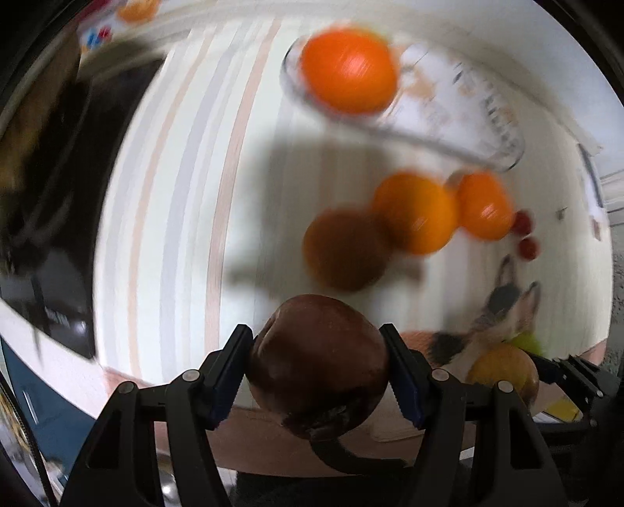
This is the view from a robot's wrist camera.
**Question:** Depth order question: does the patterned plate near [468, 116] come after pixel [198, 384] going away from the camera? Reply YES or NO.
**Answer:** YES

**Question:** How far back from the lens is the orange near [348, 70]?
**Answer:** about 122 millimeters

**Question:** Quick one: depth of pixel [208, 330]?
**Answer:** about 176 millimeters

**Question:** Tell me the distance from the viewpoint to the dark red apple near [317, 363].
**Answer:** about 74 millimeters

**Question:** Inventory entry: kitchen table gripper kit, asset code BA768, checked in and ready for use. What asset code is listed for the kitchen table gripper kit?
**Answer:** The asset code listed for the kit is BA768.

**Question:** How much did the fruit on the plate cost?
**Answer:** I can't tell from the photo what that fruit cost.

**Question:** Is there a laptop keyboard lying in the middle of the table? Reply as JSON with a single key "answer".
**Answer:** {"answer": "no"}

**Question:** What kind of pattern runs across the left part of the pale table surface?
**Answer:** Soft coloured stripes

